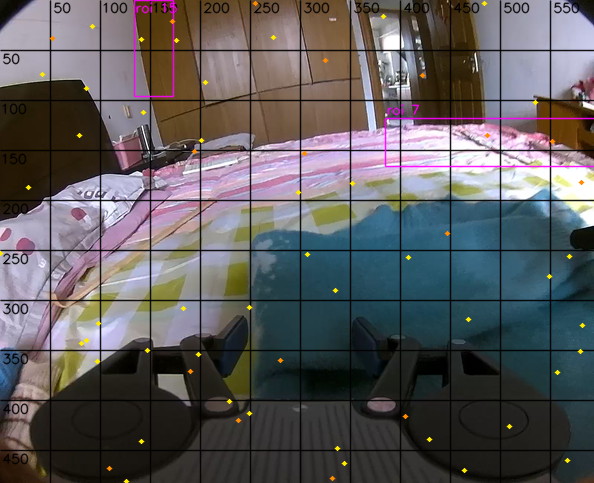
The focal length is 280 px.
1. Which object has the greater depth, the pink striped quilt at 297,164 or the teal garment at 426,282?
pink striped quilt
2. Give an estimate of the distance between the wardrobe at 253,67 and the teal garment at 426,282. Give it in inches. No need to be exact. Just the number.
83
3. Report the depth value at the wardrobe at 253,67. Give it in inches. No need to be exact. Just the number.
66
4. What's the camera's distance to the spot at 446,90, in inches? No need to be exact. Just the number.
85
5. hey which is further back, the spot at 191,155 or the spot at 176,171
spot at 191,155
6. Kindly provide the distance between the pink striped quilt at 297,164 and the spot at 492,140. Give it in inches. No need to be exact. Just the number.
28
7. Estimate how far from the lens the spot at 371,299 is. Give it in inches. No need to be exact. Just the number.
7
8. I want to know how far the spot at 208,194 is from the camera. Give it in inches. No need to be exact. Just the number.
26
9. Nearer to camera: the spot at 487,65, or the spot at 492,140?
spot at 492,140
